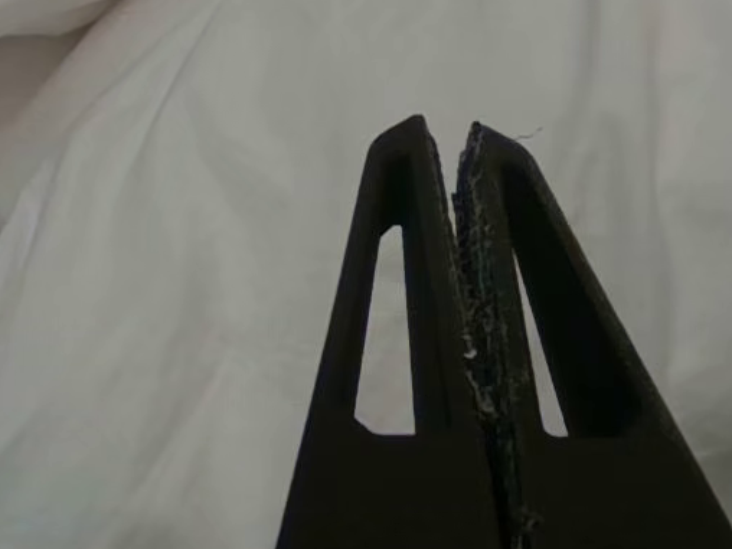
Looking at this photo, what's the depth of the point at [588, 55]? Report lengths in cm. Round it. That's 32 cm.
Estimate the true distance between the point at [56, 492] and the point at [339, 87]. Report lengths in cm. Round it. Straight line: 17 cm.
Tell me the distance from the viewpoint to the point at [592, 74]. Report lengths in cm. Round it. I'd say 32 cm.
What depth would a depth sensor at the camera report for the point at [16, 241]? Report lengths in cm. Round it. Close to 35 cm.
